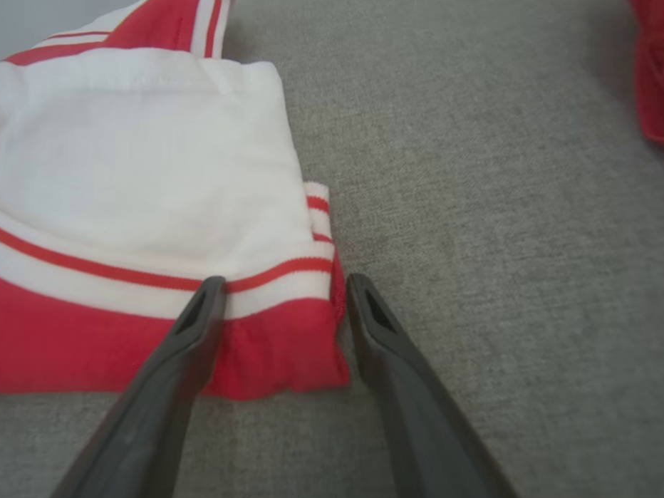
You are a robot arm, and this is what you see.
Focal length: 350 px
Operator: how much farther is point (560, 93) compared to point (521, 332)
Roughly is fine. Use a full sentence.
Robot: The front-to-back separation from point (521, 332) back to point (560, 93) is 0.04 metres.
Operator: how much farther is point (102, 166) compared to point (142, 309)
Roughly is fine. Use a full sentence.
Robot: The front-to-back separation from point (142, 309) back to point (102, 166) is 0.02 metres.
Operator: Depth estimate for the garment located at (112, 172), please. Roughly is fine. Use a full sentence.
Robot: The garment located at (112, 172) has a depth from the camera of 0.12 metres.
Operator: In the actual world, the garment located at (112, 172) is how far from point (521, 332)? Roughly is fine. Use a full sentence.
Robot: The vector from the garment located at (112, 172) to point (521, 332) has a length of 0.13 metres.
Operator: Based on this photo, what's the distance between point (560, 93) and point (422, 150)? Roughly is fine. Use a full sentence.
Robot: From point (560, 93) to point (422, 150) it is 0.06 metres.
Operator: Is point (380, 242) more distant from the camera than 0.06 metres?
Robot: Yes
